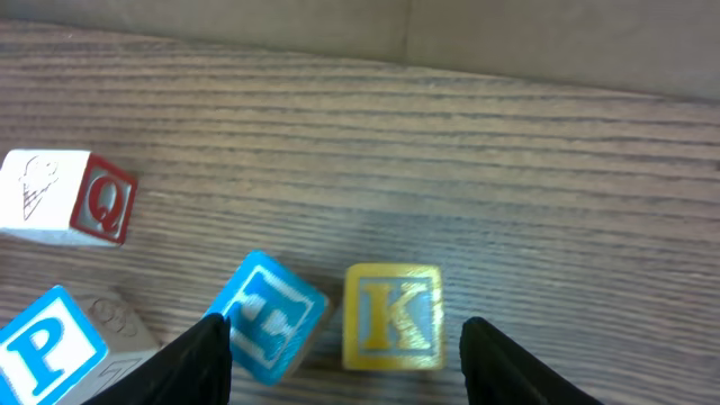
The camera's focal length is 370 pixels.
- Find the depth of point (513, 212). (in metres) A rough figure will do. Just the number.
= 0.15
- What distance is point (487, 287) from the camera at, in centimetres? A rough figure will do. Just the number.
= 14
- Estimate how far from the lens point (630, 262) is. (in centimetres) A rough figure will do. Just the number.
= 14
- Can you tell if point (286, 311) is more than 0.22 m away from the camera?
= No
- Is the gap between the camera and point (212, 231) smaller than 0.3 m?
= Yes
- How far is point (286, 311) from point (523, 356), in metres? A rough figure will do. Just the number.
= 0.07
